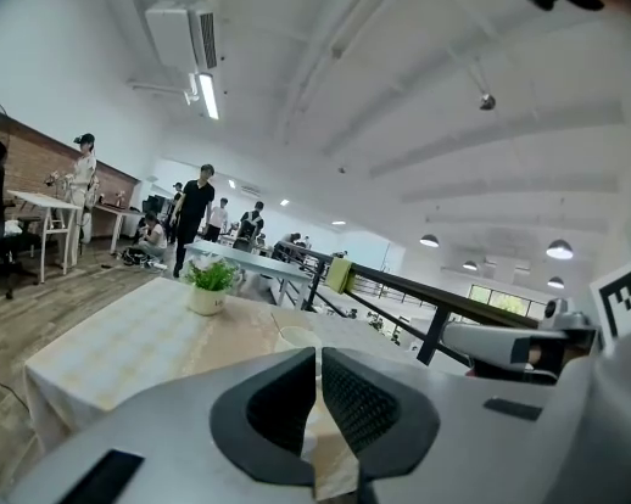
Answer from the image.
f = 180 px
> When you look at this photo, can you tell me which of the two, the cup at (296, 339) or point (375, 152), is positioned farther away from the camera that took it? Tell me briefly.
Farther: point (375, 152)
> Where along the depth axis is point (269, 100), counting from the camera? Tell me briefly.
2.80 m, roughly.
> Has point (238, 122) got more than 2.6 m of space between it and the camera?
Yes
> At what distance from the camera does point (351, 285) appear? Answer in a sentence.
It's roughly 1.43 m from the lens.
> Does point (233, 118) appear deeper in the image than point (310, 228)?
No
